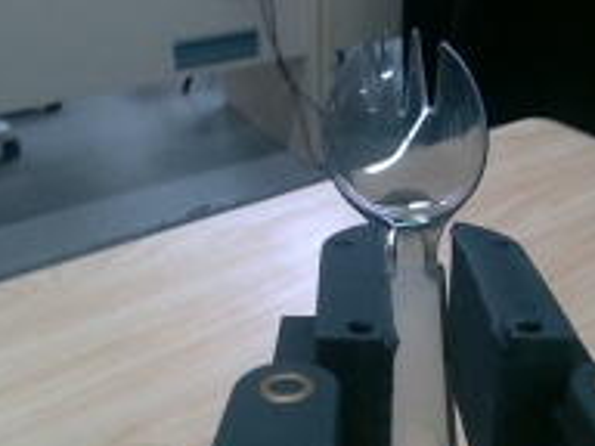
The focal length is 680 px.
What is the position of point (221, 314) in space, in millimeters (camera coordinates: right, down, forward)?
(-46, 57, 418)

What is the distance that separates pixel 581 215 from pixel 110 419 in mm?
375

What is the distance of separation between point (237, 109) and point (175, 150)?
0.324 meters

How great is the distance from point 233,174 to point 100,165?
376 millimetres

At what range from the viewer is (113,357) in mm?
387

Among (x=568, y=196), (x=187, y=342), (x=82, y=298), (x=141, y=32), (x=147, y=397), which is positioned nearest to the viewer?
(x=147, y=397)

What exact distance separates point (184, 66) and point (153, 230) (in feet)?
1.279

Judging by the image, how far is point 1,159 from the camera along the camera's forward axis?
1.959m

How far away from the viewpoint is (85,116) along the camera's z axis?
221.8 cm

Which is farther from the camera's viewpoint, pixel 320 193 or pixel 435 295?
pixel 320 193

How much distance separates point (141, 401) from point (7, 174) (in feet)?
5.526

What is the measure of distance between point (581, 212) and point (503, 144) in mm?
128

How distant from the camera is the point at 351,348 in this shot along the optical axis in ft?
0.253

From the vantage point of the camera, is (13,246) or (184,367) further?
(13,246)

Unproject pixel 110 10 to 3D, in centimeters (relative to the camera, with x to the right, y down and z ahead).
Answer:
(-38.4, -43.8, 143.6)

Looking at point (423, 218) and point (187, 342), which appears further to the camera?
point (187, 342)

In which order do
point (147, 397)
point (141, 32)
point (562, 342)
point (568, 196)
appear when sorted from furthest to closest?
point (141, 32) > point (568, 196) > point (147, 397) > point (562, 342)

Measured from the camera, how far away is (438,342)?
9.5 centimetres

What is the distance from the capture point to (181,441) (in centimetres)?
33.3

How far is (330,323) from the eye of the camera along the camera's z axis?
3.14 inches

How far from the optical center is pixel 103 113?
225.2 centimetres

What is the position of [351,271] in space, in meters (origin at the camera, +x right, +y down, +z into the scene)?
(0.008, 0.007, 0.093)

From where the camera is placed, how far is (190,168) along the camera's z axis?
191.0 cm
